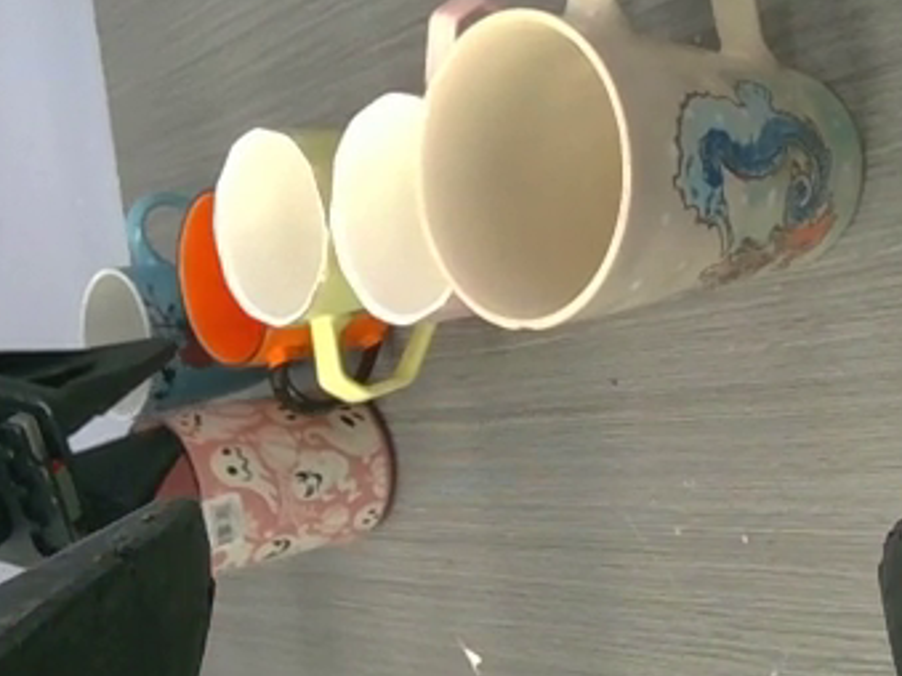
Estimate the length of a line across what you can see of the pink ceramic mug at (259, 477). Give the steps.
Physical size ≈ 12.5 cm
Opposite edges: (161, 499), (390, 448)
Size in pixels = √((390 − 161)² + (499 − 448)²) = 235 px
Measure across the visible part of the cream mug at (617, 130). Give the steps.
Physical size ≈ 13.1 cm
Opposite edges: (433, 250), (761, 38)
Size in pixels = √((761 − 433)² + (250 − 38)²) = 391 px
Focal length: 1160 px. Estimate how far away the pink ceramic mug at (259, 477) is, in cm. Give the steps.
Depth = focal length × physical size ÷ size in pixels = 1160 × 12.5 ÷ 235 = 61.7 cm
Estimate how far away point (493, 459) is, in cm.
57.2
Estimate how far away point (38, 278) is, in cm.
84.6
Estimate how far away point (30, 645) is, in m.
0.098
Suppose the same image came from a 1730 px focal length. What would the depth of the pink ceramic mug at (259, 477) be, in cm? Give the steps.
Depth = focal length × physical size ÷ size in pixels = 1730 × 12.5 ÷ 235 = 92.0 cm
